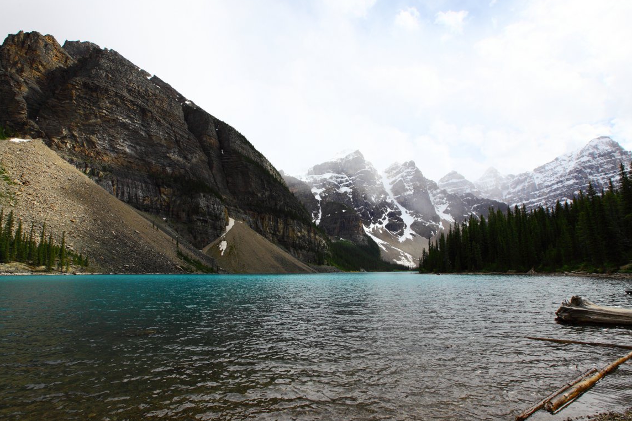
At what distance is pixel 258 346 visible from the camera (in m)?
16.7

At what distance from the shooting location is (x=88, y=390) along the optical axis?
10.5 metres

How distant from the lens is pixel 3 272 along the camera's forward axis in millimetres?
70981

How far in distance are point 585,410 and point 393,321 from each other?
48.4ft

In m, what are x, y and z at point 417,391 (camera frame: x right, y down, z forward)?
(3.45, 6.17, 10.76)

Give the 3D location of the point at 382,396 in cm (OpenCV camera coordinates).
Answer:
(215, 610, 1035)

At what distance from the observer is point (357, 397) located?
1024 centimetres

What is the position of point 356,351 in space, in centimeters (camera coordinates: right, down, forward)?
(196, 700, 1560)

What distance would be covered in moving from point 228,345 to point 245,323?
670cm

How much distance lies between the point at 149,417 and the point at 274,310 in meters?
21.3

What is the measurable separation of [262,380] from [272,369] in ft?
4.23

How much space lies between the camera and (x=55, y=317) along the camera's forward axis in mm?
23448

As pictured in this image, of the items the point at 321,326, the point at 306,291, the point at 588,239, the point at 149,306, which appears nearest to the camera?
the point at 321,326

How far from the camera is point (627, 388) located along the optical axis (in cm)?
1085

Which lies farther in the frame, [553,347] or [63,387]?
[553,347]

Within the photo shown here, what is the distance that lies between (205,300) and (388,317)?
21903 mm

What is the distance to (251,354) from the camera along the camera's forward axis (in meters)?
15.2

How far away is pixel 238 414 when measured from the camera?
29.7 ft

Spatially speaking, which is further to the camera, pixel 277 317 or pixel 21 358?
pixel 277 317

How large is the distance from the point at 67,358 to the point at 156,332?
5671mm

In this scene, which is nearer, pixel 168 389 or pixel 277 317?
pixel 168 389

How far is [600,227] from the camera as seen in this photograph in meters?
74.1

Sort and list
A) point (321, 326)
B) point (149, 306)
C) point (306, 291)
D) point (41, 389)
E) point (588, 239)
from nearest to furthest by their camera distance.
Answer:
point (41, 389) < point (321, 326) < point (149, 306) < point (306, 291) < point (588, 239)
